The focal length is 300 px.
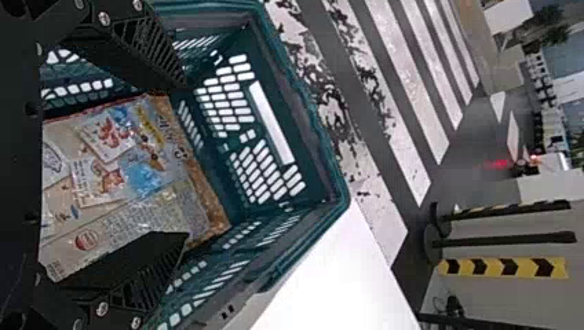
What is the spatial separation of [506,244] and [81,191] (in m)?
2.452

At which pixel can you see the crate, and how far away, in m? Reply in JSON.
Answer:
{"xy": [313, 138], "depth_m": 0.274}

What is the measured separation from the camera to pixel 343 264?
19.50 inches

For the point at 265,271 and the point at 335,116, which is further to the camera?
the point at 335,116

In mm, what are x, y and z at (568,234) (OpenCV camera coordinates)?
(1673, 431, 1797)

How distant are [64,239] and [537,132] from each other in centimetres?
1157.2

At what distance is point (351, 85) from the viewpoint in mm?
2135

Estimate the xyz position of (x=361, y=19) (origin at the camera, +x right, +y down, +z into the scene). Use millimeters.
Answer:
(583, -1213, 2501)

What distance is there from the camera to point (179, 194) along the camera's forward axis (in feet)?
0.961

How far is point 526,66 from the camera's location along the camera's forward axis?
11.273 meters

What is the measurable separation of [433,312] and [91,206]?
2.545m

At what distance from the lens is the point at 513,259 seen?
2069mm

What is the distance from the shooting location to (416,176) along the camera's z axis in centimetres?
253.9

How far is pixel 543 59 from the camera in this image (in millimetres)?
10927

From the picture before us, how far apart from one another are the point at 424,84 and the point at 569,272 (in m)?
2.081

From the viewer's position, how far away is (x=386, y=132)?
233.8cm

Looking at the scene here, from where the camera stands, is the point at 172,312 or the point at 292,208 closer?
the point at 172,312

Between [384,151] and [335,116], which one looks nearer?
[335,116]
